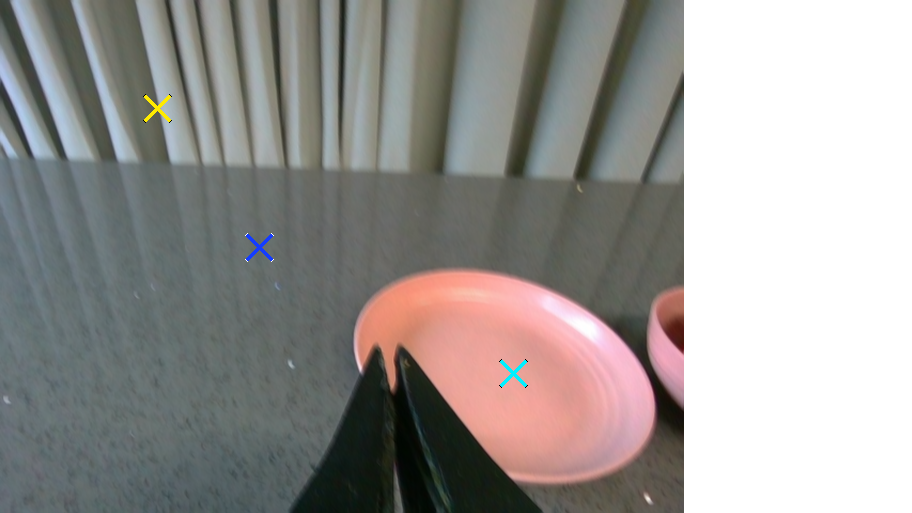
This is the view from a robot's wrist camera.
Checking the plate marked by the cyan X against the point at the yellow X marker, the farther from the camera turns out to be the point at the yellow X marker.
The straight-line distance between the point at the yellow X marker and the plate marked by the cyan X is 25.2in.
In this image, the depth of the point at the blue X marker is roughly 18.6in.
